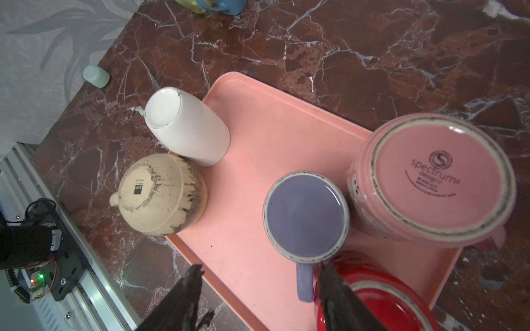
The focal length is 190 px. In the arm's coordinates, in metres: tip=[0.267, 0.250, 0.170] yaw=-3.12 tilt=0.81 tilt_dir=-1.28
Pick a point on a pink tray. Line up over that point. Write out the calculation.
Pink tray: at (258, 137)
Spot straight below the gripper: (282, 255)
Offset right in the image ≈ -0.046 m
Offset up in the image ≈ 0.148 m
Image right, in the arm's axes = (cos(yaw), sin(yaw)) = (cos(-3.12), sin(-3.12)) = (-1.000, -0.022)
Image up, in the arm's axes = (-sin(yaw), cos(yaw)) = (0.022, -1.000)
Move = offset right × image right + offset up × image up = -0.046 × (-1.000, -0.022) + 0.148 × (0.022, -1.000) = (0.049, -0.147) m
Goal = tip + move = (0.267, 0.250) + (0.049, -0.147) = (0.316, 0.103) m
Length of the move = √(0.049² + (-0.147)²) = 0.155 m
Lined up before moving (within 0.02 m)? 0.155 ≥ 0.02, so no
